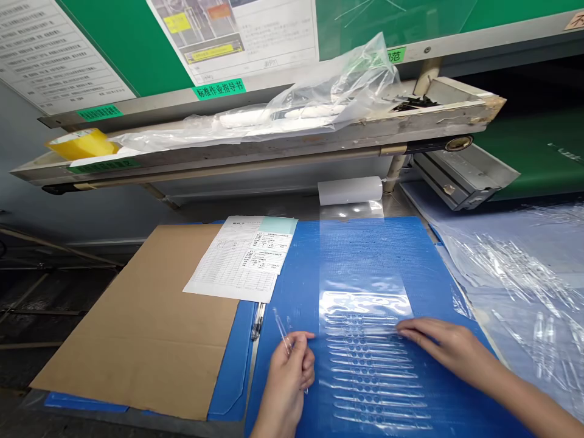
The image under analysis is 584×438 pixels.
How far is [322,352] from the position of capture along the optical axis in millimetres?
317

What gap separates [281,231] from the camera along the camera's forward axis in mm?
527

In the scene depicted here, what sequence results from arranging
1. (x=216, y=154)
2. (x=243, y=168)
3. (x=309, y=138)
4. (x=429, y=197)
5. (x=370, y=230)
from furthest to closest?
1. (x=429, y=197)
2. (x=370, y=230)
3. (x=243, y=168)
4. (x=216, y=154)
5. (x=309, y=138)

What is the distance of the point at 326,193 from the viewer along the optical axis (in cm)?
51.5

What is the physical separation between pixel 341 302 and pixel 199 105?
0.778 meters

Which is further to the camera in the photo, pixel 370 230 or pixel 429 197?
pixel 429 197

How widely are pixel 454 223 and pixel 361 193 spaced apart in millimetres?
233

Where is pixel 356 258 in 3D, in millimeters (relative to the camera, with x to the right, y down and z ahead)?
(146, 119, 432)

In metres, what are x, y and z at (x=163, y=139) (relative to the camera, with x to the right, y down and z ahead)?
(-0.171, -0.140, 0.254)

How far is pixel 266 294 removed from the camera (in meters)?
0.401

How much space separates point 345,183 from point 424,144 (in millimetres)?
243

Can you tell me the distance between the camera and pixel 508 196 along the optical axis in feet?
1.501

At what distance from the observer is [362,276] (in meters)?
0.400

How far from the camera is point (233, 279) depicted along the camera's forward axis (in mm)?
438

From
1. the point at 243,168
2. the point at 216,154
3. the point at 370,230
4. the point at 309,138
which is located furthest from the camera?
the point at 370,230

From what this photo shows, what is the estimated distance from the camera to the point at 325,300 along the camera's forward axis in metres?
0.375

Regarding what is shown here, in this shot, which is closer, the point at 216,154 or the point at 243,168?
the point at 216,154

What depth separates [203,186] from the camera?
69.3 centimetres

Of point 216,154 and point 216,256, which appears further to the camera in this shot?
point 216,256

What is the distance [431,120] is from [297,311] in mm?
449

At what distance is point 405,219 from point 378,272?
0.202 metres

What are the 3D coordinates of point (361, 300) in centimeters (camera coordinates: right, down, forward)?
(13.3, 20.5, 36.3)

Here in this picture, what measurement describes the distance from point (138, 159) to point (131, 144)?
77 millimetres
